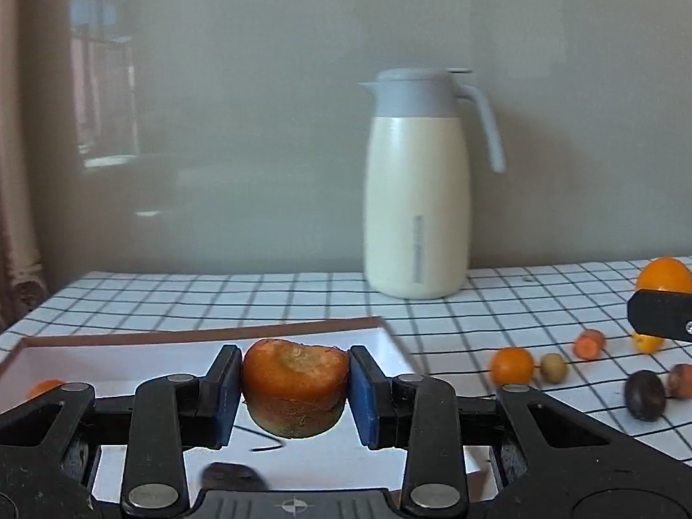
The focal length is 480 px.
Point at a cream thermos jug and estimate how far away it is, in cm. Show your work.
Pixel: (418, 190)
Edges: (432, 67), (436, 298)
Size in pixels = sqrt((436 - 432)**2 + (298 - 67)**2) = 231 px
Actual size ~ 26.8 cm
Distance from the camera = focal length * actual size / size in pixels = 480 * 26.8 / 231 = 55.7 cm
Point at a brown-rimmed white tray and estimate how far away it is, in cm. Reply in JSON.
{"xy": [193, 336], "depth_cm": 40.1}
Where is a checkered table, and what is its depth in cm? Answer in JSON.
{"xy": [231, 303], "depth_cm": 58.0}
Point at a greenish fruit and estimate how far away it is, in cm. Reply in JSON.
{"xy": [553, 367], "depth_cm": 35.3}
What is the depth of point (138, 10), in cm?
63.7
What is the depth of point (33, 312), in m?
0.55
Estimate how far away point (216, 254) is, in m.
0.71
